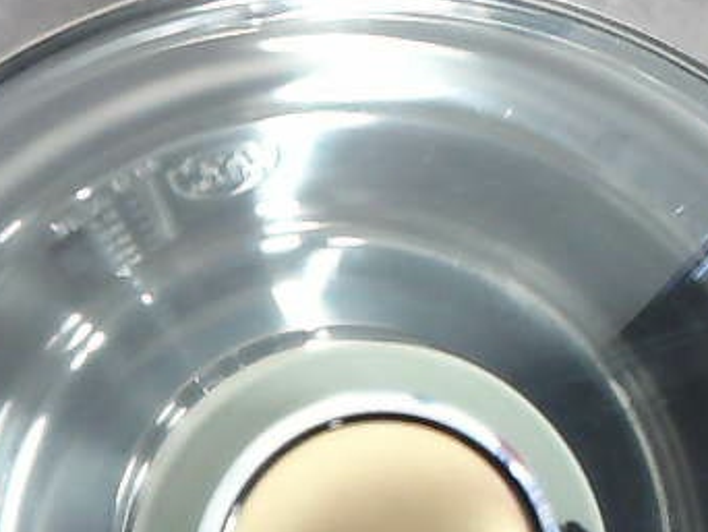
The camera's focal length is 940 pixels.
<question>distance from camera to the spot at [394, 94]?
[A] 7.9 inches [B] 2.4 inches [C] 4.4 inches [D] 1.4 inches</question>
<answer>A</answer>
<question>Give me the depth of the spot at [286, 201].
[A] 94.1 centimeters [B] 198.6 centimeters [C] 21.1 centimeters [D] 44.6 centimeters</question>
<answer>C</answer>
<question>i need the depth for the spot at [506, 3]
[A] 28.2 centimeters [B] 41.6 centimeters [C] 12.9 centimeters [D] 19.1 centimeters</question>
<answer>D</answer>
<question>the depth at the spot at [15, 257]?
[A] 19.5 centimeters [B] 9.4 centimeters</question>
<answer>A</answer>
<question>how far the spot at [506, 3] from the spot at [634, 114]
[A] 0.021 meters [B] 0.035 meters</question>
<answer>B</answer>
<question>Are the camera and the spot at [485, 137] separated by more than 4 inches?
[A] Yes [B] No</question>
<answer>A</answer>
